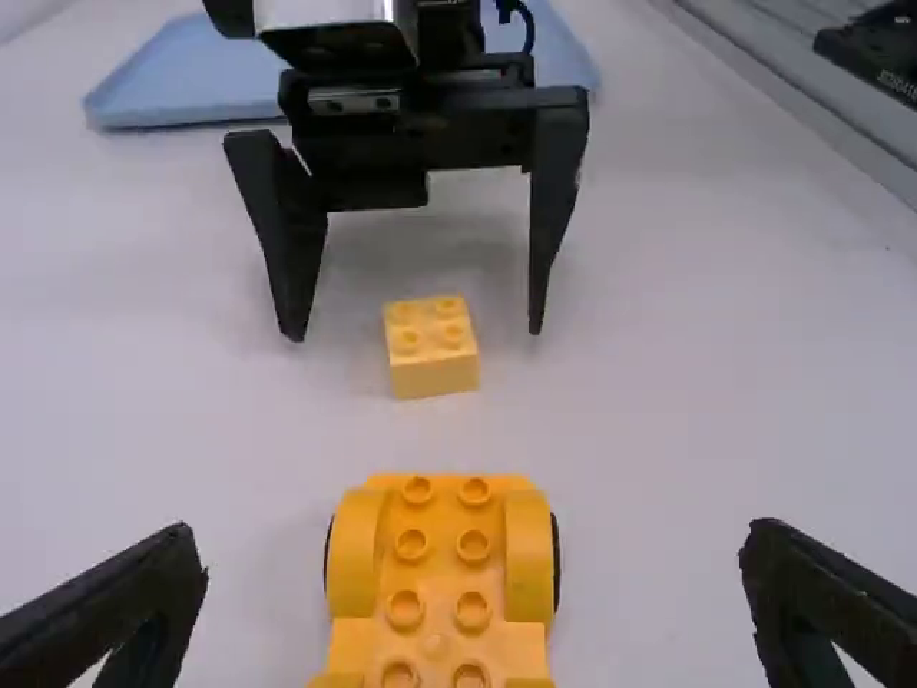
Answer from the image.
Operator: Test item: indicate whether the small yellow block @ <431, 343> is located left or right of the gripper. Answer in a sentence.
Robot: With respect to the fingers, the small yellow block @ <431, 343> is located on the left.
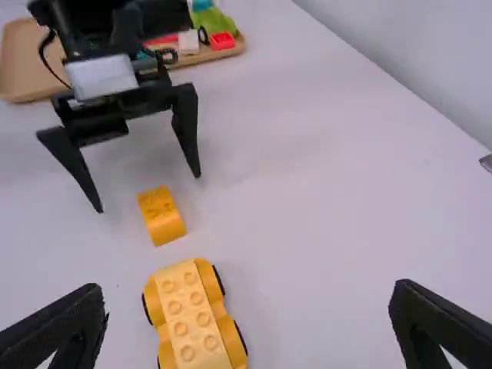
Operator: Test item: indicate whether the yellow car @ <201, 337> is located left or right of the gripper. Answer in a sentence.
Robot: With respect to the fingers, the yellow car @ <201, 337> is located on the left.
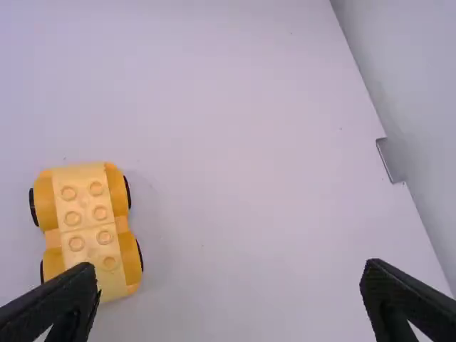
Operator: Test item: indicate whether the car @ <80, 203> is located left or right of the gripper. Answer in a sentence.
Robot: With respect to the fingers, the car @ <80, 203> is located on the left.
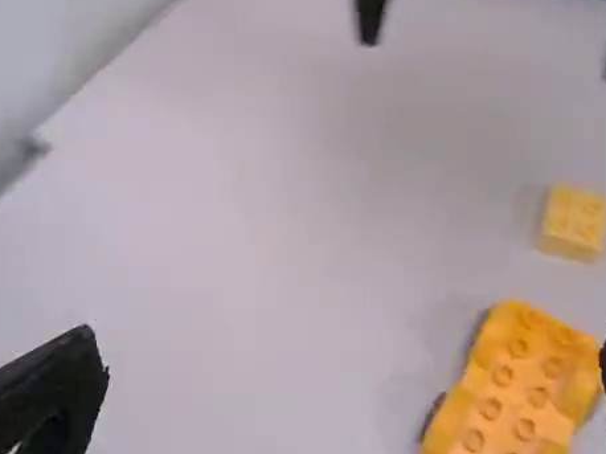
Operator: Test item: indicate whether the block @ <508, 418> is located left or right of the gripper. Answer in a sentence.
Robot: With respect to the fingers, the block @ <508, 418> is located on the right.
